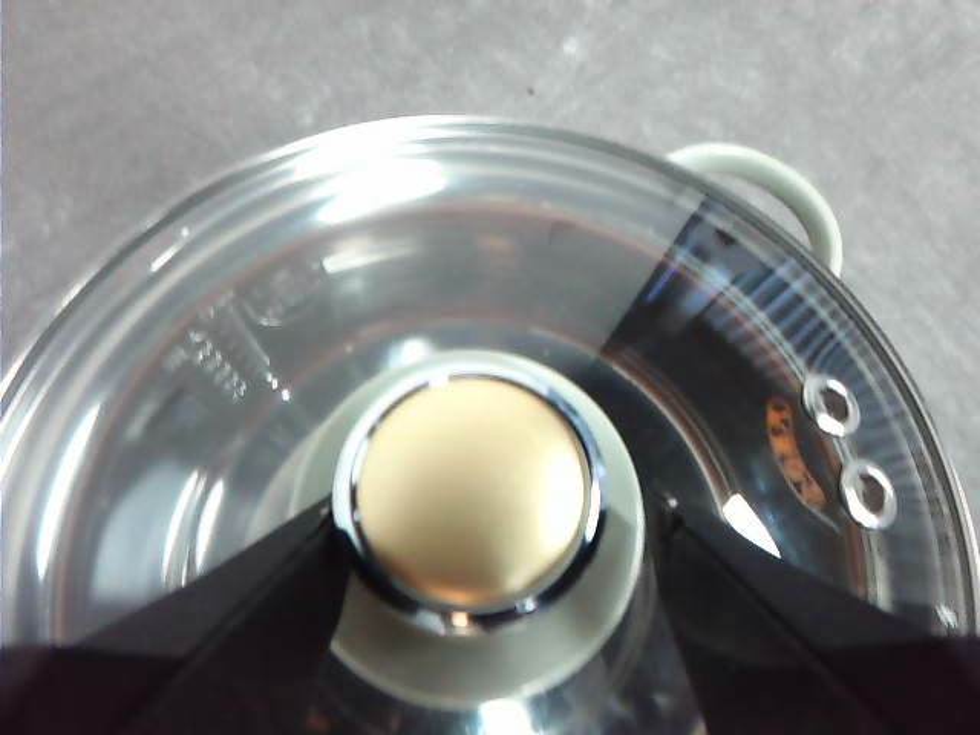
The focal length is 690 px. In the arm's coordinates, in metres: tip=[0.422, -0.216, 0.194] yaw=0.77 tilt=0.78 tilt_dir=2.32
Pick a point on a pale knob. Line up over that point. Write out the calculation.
Pale knob: pixel (470, 490)
Going straight down, the gripper lands at: (500, 509)
Gap right in the image ≈ -0.006 m
Gap up in the image ≈ -0.002 m
Image right, in the arm's axes = (cos(yaw), sin(yaw)) = (cos(0.77), sin(0.77)) = (0.718, 0.696)
Image up, in the arm's axes = (-sin(yaw), cos(yaw)) = (-0.696, 0.718)
Move = gap right × image right + gap up × image up = -0.006 × (0.718, 0.696) + (-0.002) × (-0.696, 0.718) = (-0.003, -0.006) m
Goal = tip + move = (0.422, -0.216) + (-0.003, -0.006) = (0.419, -0.222) m
Length of the move = √((-0.003)² + (-0.006)²) = 0.007 m
Lined up before moving (within 0.02 m)? 0.007 < 0.02, so yes
